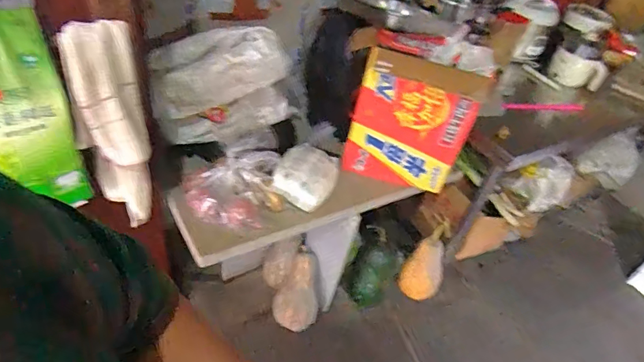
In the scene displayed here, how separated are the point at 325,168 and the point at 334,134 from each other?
0.902ft

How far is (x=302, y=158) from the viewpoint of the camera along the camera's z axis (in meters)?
1.259

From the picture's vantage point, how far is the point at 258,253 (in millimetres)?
1641

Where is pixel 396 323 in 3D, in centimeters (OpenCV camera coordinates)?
(28.1, 53.5, 163.9)

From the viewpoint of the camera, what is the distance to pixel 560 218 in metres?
2.074

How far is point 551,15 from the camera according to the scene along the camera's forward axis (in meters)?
1.699

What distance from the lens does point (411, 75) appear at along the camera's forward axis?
1.143 m

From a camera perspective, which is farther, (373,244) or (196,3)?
(373,244)

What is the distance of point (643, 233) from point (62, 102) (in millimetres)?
2548

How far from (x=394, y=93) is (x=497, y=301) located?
1049 mm

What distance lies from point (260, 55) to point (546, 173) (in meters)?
1.242

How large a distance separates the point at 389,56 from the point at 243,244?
0.607 meters

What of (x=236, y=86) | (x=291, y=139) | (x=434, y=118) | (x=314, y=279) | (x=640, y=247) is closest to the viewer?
(x=236, y=86)

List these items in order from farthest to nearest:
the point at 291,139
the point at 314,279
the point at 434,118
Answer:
the point at 314,279 > the point at 291,139 > the point at 434,118

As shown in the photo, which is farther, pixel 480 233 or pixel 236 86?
pixel 480 233

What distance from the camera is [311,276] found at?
60.39 inches

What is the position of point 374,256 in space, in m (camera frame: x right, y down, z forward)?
(0.197, 0.281, 1.627)

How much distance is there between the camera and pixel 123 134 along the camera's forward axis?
833 millimetres

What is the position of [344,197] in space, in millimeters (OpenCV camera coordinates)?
(70, 51, 1343)

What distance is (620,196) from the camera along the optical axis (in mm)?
2236

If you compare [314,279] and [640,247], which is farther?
[640,247]

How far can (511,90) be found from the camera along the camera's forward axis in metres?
1.583

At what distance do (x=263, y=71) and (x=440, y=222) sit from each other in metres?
0.966
